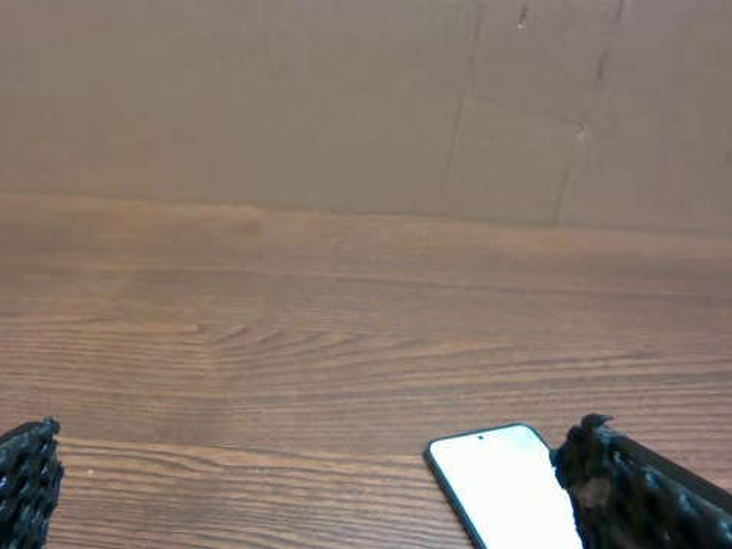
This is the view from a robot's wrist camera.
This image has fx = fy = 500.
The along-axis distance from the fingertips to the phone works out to 142 mm.
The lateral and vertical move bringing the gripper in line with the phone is 115 mm right and 157 mm down.
